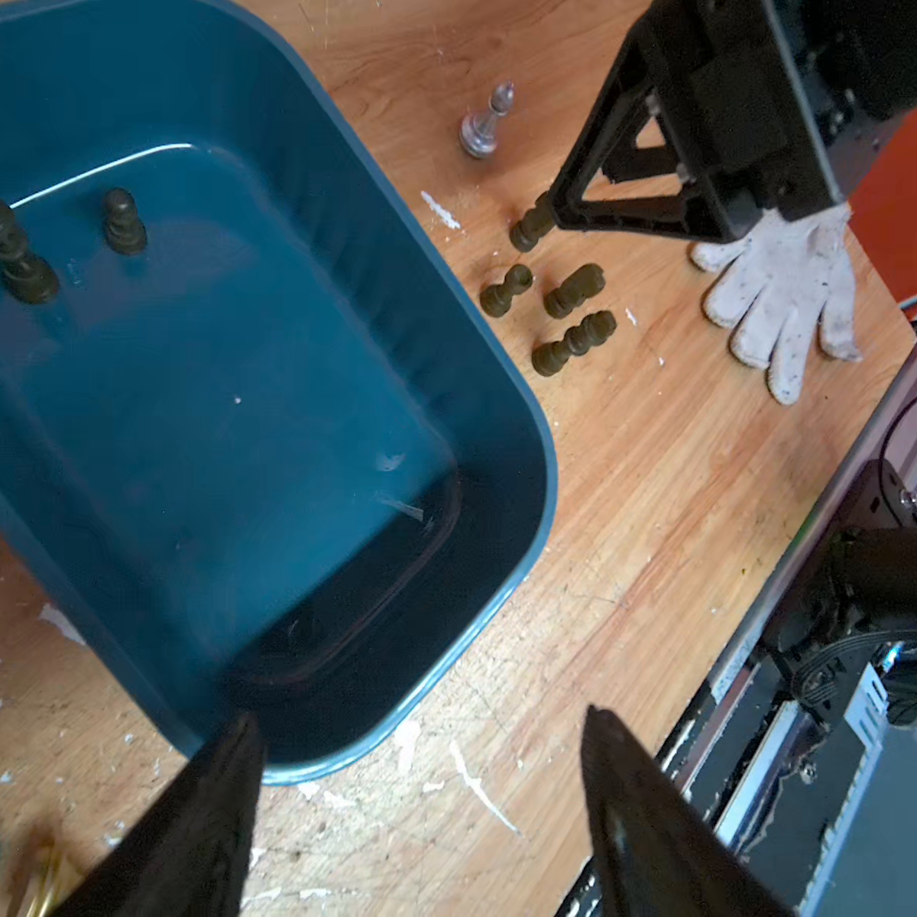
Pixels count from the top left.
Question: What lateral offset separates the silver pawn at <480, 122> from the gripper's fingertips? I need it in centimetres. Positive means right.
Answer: +3.8

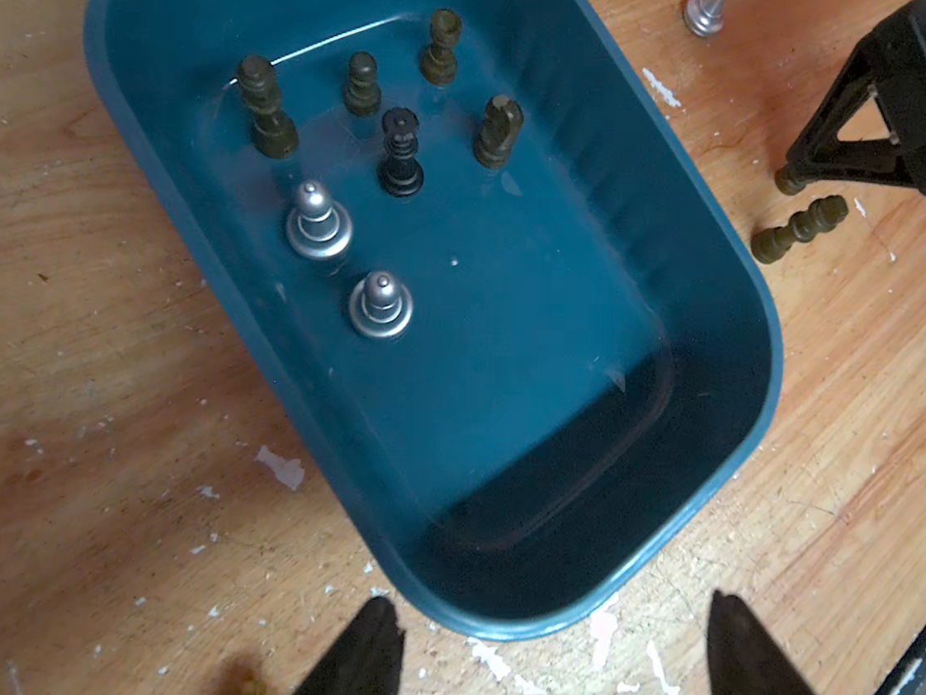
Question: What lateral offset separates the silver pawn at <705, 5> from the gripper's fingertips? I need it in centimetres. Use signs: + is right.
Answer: +9.1

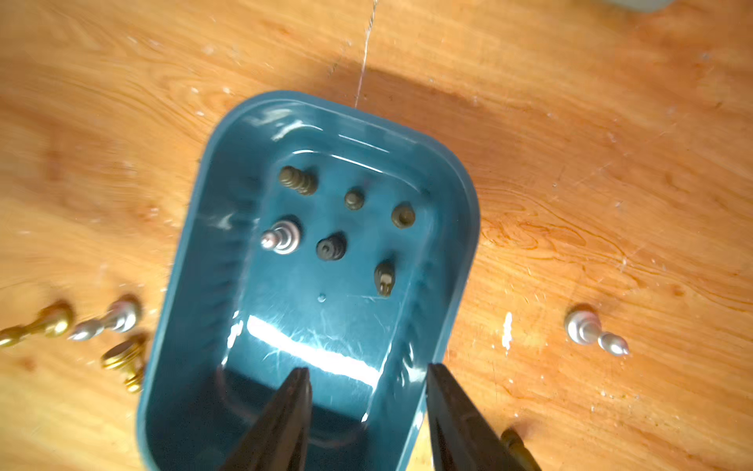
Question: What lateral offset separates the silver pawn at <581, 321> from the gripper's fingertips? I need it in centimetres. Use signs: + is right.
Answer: +16.3

